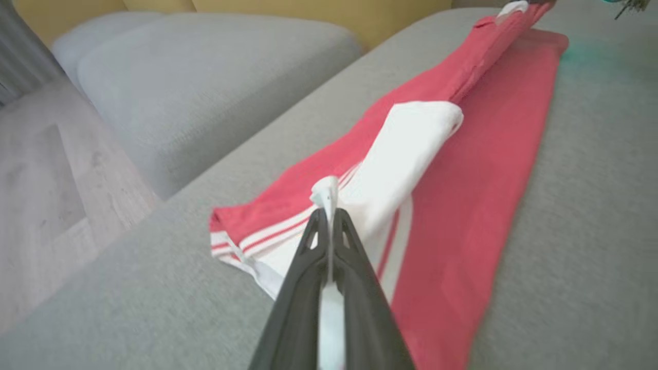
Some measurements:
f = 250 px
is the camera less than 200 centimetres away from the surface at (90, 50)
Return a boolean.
True

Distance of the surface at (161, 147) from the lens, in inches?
Looks like 16.3 inches.

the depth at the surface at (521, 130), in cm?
That's 20.7 centimetres.

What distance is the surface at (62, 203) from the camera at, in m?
Around 0.909 metres.

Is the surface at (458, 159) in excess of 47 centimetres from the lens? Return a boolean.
False

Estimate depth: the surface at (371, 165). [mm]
Close to 148 millimetres.

